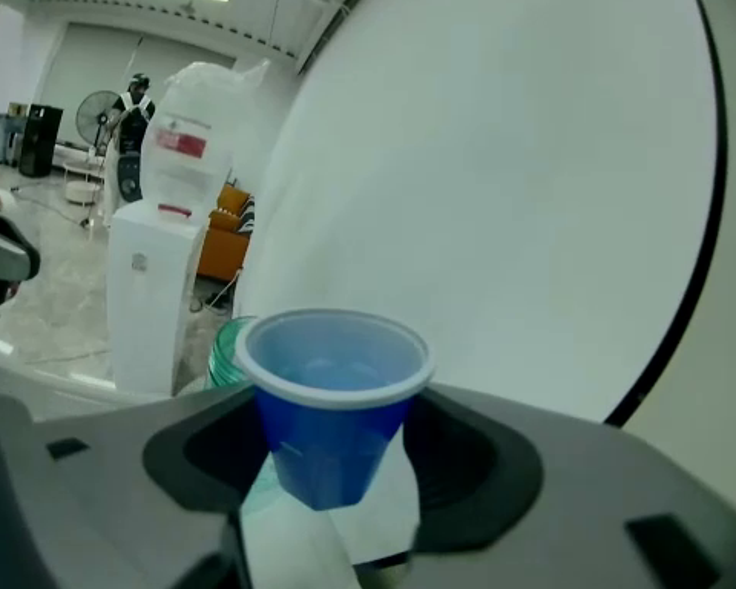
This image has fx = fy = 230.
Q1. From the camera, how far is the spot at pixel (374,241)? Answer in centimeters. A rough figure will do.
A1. 27

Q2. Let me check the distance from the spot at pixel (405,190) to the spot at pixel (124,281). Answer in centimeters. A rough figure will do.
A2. 88

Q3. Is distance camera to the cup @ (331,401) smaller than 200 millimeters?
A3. Yes

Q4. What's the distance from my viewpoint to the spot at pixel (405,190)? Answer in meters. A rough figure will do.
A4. 0.24

